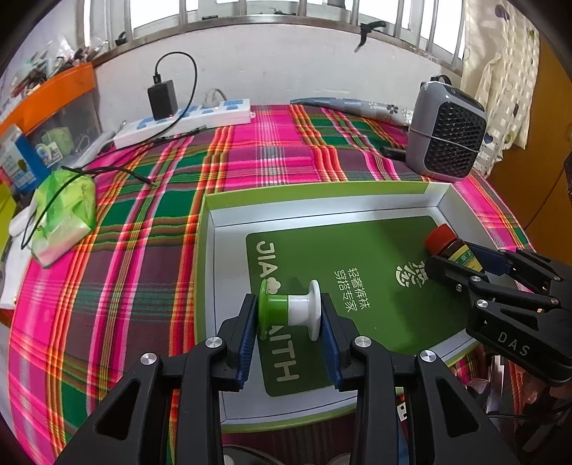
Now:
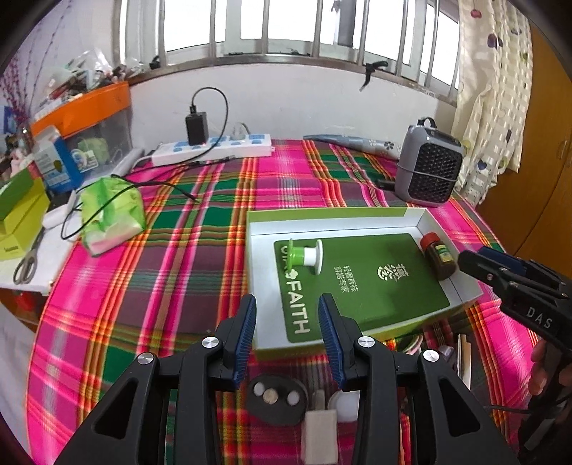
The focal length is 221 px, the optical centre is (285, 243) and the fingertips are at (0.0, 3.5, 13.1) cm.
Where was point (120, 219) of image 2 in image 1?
[63, 220]
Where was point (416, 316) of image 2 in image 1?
[447, 338]
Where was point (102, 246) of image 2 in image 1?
[50, 256]
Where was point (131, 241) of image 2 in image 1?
[79, 245]
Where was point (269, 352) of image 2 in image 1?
[240, 426]
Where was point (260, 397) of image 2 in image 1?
out of view
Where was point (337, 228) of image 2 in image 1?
[336, 210]
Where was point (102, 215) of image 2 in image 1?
[45, 218]
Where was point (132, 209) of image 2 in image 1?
[75, 207]
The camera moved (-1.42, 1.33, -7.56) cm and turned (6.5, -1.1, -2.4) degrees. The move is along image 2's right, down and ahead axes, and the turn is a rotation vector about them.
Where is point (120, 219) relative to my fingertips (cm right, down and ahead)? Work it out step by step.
Match in image 1: (63, 220)
Lens distortion: too large to triangulate
Depth ≈ 21.2 cm
Right of the camera ≈ -19.9 cm
Down from the camera ≈ -2.9 cm
From the fingertips = (right, down, depth) − fingertips = (-19.9, -2.9, 21.2) − (0.0, 3.5, 13.1) = (-19.9, -6.4, 8.1) cm
Between the fingers? no
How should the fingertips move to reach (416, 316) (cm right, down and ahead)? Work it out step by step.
Match in image 1: (447, 338)
Lens distortion: too large to triangulate
Depth ≈ 18.3 cm
Right of the camera ≈ 13.1 cm
Down from the camera ≈ 7.2 cm
From the fingertips = (right, down, depth) − fingertips = (13.1, 7.2, 18.3) − (0.0, 3.5, 13.1) = (13.1, 3.7, 5.2) cm
Between the fingers? no
